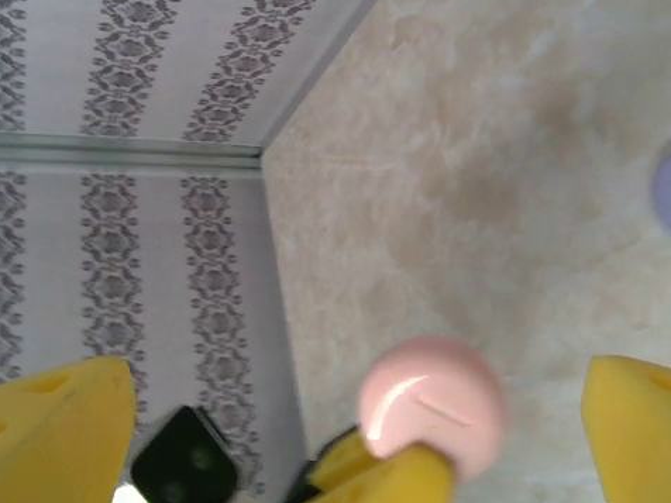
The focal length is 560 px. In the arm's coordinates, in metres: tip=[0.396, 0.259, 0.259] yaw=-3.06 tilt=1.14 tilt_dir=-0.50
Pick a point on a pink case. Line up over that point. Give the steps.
Pink case: pixel (430, 398)
Where the gripper would land: right of the image
Gap right in the image ≈ -0.062 m
Gap up in the image ≈ -0.030 m
Image right, in the arm's axes = (cos(yaw), sin(yaw)) = (cos(-3.06), sin(-3.06)) = (-0.997, -0.082)
Image up, in the arm's axes = (-sin(yaw), cos(yaw)) = (0.082, -0.997)
Move = gap right × image right + gap up × image up = -0.062 × (-0.997, -0.082) + (-0.030) × (0.082, -0.997) = (0.059, 0.035) m
New position = tip + move = (0.396, 0.259) + (0.059, 0.035) = (0.455, 0.294) m
Length of the move = √(0.059² + 0.035²) = 0.069 m
Lined up already (within 0.02 m)? 0.069 ≥ 0.02, so no
